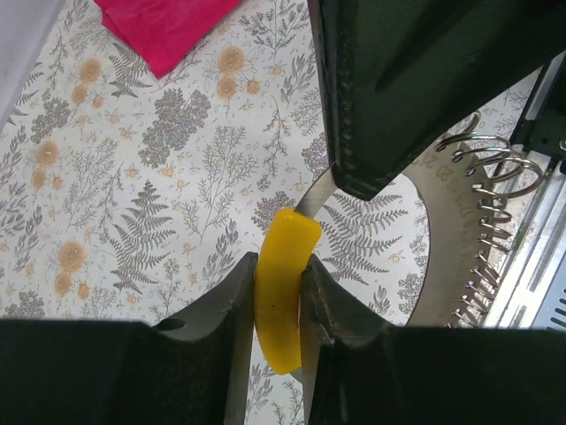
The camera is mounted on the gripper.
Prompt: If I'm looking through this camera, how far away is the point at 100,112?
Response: Around 520 millimetres.

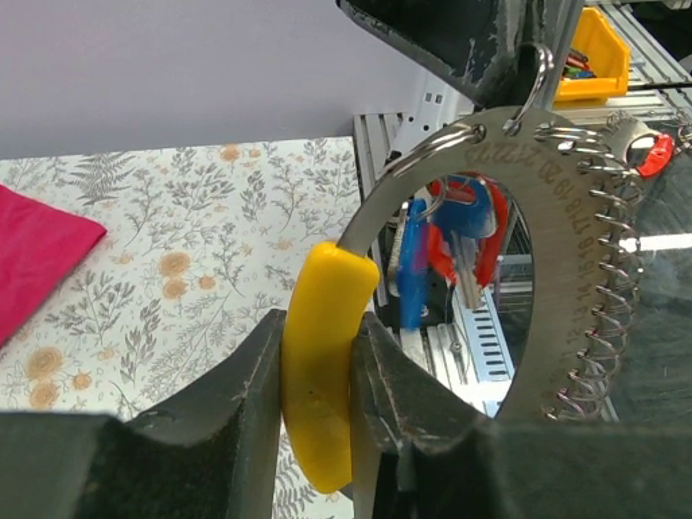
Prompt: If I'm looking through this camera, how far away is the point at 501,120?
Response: Around 108 millimetres.

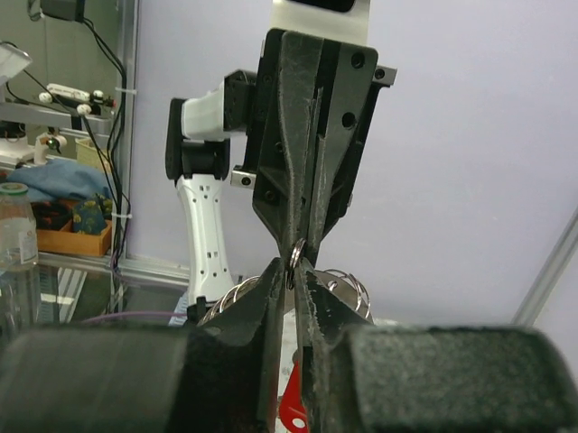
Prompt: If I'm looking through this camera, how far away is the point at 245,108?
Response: Around 316 millimetres.

